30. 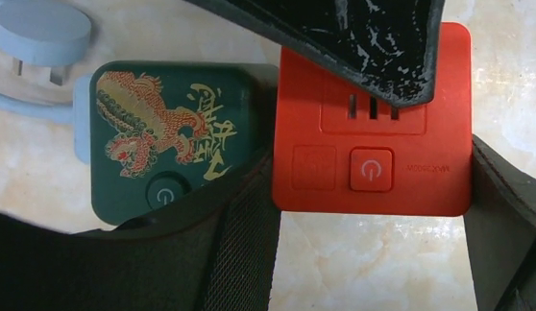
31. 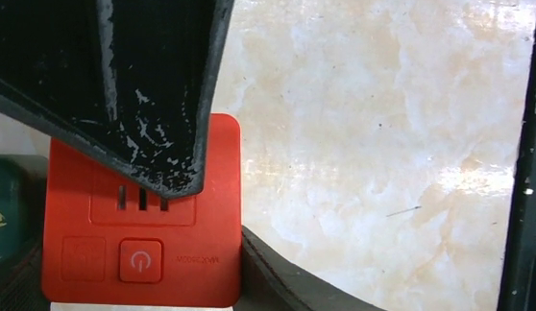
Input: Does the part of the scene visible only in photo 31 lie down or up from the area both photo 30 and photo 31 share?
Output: Up
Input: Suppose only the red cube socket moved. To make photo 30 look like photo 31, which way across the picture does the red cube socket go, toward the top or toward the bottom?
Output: Toward the bottom
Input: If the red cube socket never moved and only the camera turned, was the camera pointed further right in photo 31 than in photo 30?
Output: Yes
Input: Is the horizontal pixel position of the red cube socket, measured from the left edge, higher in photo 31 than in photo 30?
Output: No
